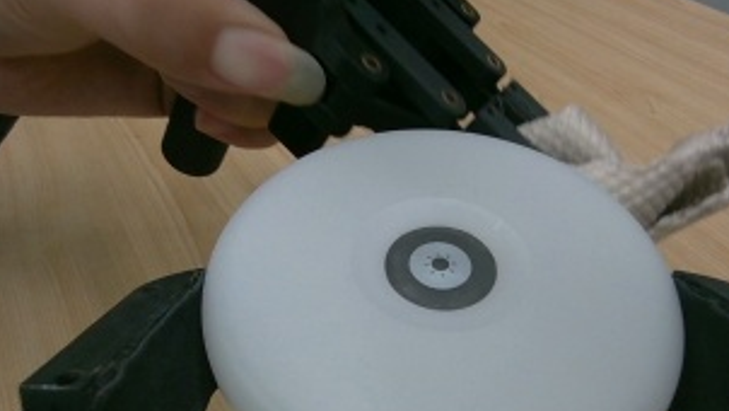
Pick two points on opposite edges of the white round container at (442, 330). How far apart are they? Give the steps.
True size ≈ 6.9 cm
Edges: (206, 340), (681, 340)
Size in the image = 681 - 206 = 475 px
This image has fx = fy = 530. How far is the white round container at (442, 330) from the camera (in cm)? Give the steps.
Depth = focal length · true size / size in the image = 530 · 6.9 / 475 = 7.7 cm
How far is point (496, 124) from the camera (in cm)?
13.2
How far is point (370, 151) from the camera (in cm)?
9.6
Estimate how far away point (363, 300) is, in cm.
7.5
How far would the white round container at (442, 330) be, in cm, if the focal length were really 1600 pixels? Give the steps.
Depth = focal length · true size / size in the image = 1600 · 6.9 / 475 = 23.2 cm
